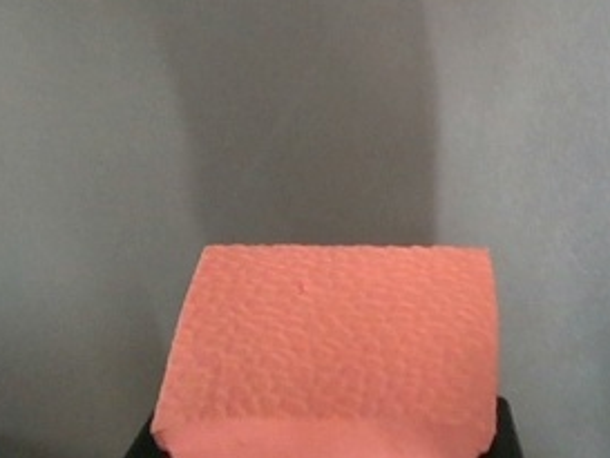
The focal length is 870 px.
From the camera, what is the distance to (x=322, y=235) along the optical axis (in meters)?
0.251

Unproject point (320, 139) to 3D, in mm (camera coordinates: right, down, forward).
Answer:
(5, -25, 239)

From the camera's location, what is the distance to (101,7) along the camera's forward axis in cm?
23.6

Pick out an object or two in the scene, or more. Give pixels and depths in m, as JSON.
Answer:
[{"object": "orange block", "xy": [329, 414], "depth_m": 0.137}]

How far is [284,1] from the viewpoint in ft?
0.737

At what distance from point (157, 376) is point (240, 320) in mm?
131

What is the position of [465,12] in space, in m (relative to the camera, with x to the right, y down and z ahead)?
(0.041, -0.056, 0.216)

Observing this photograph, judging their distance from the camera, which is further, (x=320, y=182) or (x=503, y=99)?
(x=320, y=182)

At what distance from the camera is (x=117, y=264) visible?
0.268 m

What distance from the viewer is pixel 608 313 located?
9.54 inches

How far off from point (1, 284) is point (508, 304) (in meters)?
0.155

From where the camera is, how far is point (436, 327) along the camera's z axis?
0.518 ft

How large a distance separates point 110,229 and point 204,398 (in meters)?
0.132

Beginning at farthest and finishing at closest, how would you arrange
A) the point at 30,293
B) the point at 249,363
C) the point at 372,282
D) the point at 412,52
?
the point at 30,293 → the point at 412,52 → the point at 372,282 → the point at 249,363

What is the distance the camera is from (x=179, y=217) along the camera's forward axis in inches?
10.13

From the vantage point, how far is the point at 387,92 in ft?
0.752

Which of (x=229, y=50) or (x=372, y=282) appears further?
(x=229, y=50)

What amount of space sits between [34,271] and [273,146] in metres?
0.088
